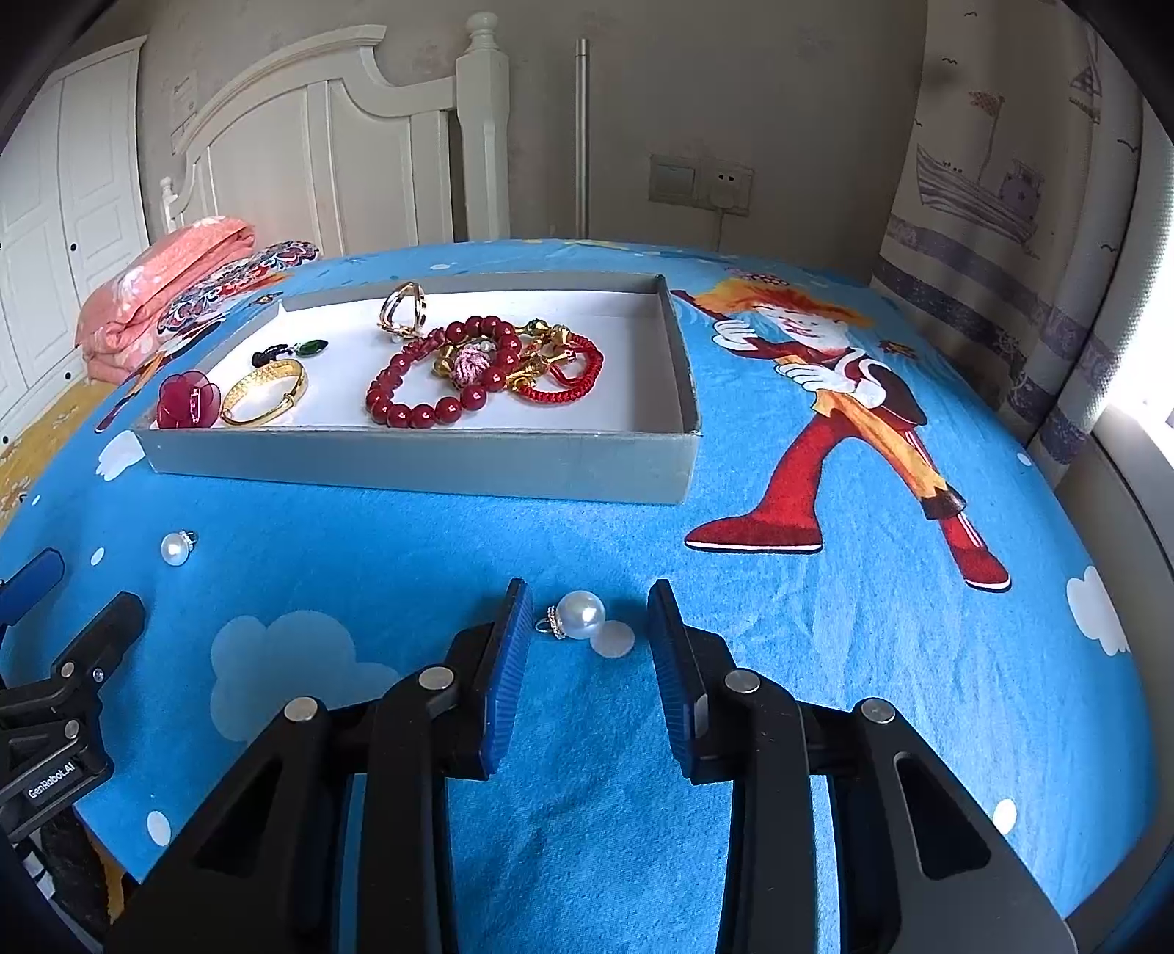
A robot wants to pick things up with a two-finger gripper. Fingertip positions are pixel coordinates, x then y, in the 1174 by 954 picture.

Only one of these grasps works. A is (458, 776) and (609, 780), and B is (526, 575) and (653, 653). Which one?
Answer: B

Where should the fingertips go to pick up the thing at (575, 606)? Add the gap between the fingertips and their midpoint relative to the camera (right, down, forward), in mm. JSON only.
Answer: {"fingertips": [[508, 626], [638, 622]], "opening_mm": 37, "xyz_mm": [-5, 40, 126]}

